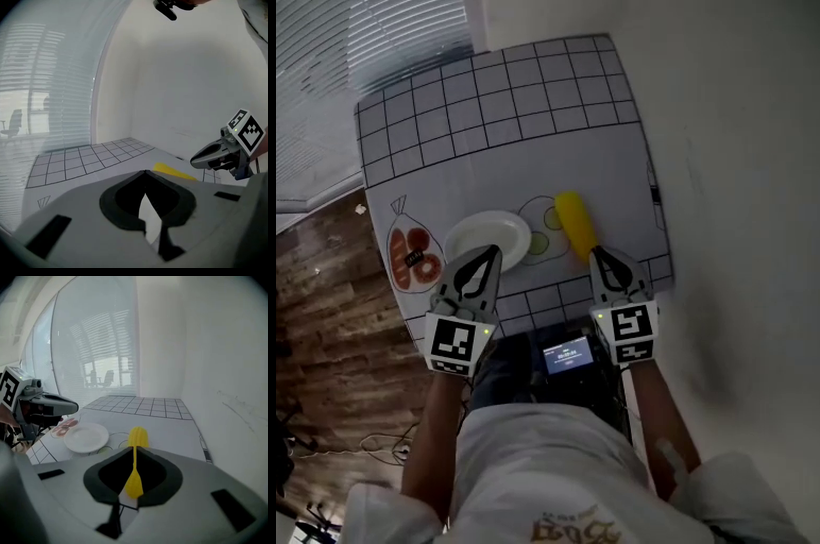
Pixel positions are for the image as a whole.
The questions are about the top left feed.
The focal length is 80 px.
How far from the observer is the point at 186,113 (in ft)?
1.089

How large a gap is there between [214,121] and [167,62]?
1.433 ft

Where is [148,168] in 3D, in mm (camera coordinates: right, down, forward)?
(53, 135, 285)

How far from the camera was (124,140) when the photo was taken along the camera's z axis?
543mm

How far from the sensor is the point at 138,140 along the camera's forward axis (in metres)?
0.577

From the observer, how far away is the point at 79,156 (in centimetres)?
30.6

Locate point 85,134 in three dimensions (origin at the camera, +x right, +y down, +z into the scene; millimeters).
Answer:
(-274, 2, 412)

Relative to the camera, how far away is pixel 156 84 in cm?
43.1

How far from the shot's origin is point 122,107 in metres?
0.510

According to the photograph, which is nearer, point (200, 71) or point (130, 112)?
point (200, 71)

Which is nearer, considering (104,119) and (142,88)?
(104,119)

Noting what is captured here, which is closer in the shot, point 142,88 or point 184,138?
point 184,138

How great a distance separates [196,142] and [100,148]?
483mm

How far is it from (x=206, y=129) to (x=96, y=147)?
555 millimetres

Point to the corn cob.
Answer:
(171, 170)

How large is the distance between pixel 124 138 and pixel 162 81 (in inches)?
18.26

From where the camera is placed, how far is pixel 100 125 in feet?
1.445

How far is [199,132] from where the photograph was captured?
29.8cm
